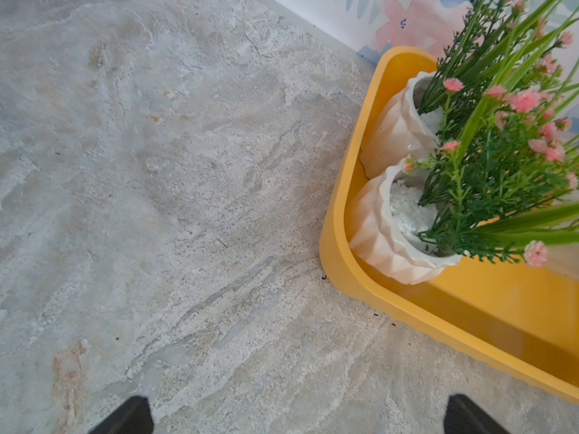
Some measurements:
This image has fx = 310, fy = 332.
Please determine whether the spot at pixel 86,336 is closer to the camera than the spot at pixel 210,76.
Yes.
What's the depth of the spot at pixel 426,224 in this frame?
24.6 centimeters.
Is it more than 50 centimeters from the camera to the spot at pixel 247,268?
No.
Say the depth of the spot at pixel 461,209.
17.4 centimeters.
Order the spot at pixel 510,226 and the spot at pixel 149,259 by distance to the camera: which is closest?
The spot at pixel 510,226.
